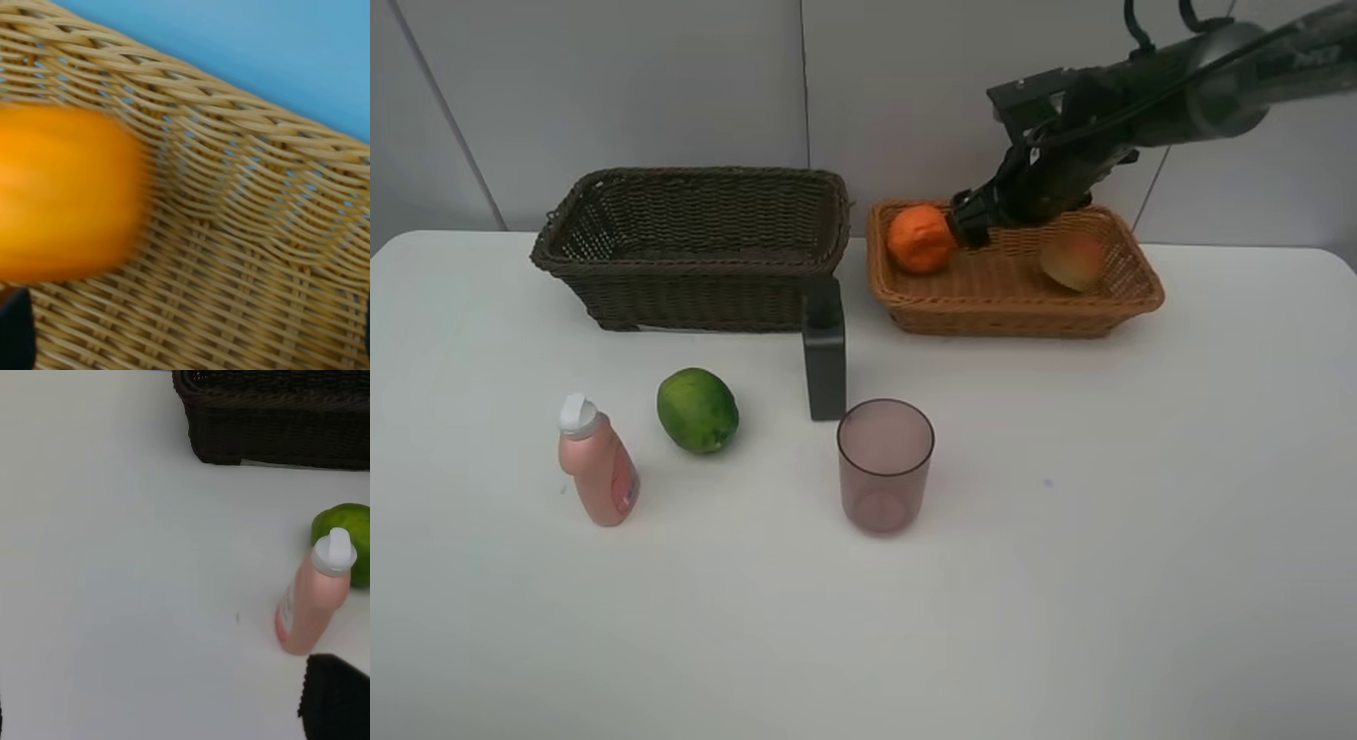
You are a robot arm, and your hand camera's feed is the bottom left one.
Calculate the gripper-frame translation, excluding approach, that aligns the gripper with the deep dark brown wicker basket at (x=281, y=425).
16.9 centimetres to the right; 4.4 centimetres up
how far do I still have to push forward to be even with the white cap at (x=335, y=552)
approx. 16.6 centimetres
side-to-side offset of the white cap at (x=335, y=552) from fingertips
14.7 centimetres to the right
